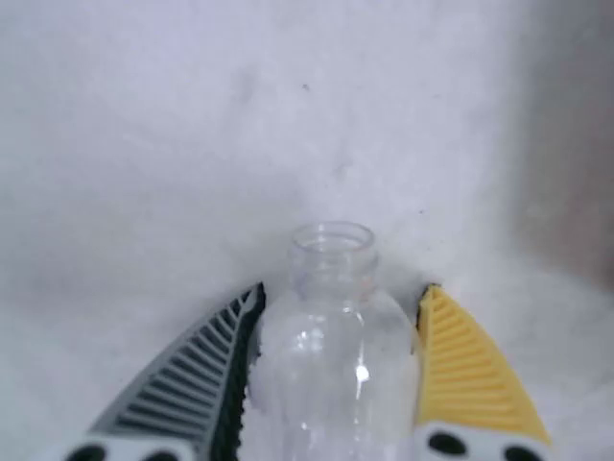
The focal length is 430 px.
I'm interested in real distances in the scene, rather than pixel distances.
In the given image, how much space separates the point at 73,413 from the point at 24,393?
0.052 feet

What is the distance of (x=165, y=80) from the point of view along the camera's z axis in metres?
0.101

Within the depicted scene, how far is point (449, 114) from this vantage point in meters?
0.102

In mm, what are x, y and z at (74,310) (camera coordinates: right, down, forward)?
(-66, 22, 123)

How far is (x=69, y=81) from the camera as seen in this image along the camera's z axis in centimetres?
10.2

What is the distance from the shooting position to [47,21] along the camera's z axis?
3.85 inches

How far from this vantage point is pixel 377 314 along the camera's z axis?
0.416ft

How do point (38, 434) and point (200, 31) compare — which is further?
point (38, 434)

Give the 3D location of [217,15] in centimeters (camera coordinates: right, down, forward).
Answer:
(-2.0, -4.8, 9.7)

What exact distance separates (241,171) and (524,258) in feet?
0.252

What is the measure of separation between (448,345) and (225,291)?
65 millimetres

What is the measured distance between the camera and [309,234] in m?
0.114

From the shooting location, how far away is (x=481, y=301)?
11.9cm

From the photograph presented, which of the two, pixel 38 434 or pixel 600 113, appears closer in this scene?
pixel 600 113

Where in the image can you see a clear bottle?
(331, 346)

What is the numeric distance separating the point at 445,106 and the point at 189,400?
94mm

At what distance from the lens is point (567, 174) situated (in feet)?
0.348
